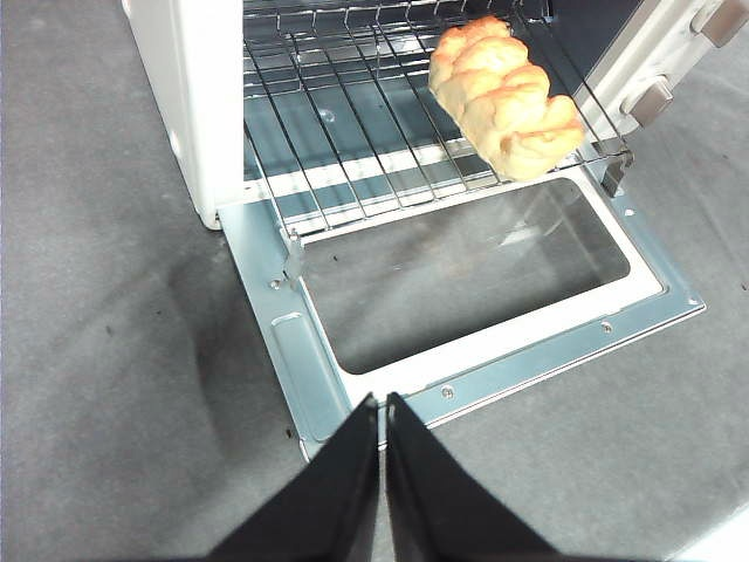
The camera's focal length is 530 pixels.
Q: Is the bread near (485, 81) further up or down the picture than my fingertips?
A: Up.
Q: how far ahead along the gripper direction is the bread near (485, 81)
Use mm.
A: About 227 millimetres.
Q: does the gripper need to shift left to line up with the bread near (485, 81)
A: Nope
